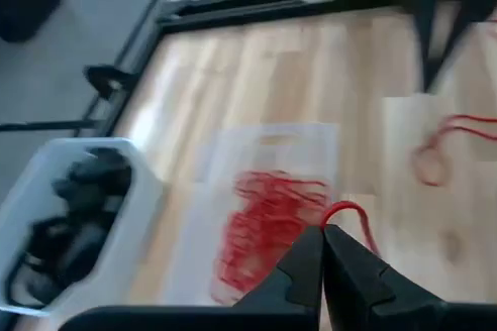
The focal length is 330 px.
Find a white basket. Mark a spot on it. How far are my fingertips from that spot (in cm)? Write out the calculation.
Where the fingertips would meet: at (324, 241), depth ≈ 11.0 cm
White basket: at (32, 203), depth ≈ 38.7 cm
Ahead = object depth − fingertip depth = 38.7 − 11.0 = 27.7 cm
Right of the fingertips ≈ -32.3 cm
Down from the fingertips ≈ 0.3 cm
Straight-line distance = √(ahead² + right² + down²) = √(27.7² + (-32.3)² + 0.3²) = 42.6 cm
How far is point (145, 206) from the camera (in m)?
0.391
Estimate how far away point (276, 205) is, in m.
0.347
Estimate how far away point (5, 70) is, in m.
2.649
